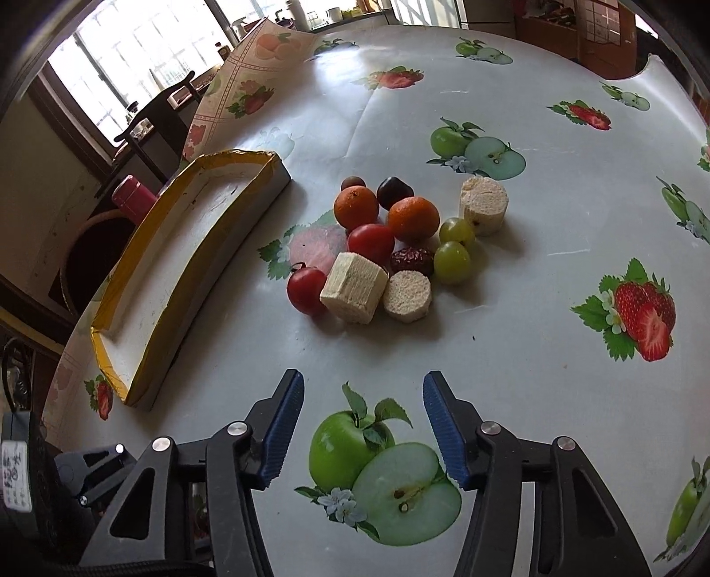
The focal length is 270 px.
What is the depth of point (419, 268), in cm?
16.7
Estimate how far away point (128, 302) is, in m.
0.286
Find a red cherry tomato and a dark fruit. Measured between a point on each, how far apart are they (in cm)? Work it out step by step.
Red cherry tomato: pixel (373, 241), depth ~ 17.9 cm
Dark fruit: pixel (393, 189), depth ~ 19.5 cm
Offset across the image ~ 4.9 cm
Depth offset = 19.5 - 17.9 = 1.6 cm
Distance = sqrt(offset across the image**2 + depth offset**2) = sqrt(4.9**2 + 1.6**2) = 5.2 cm
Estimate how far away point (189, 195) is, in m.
0.324
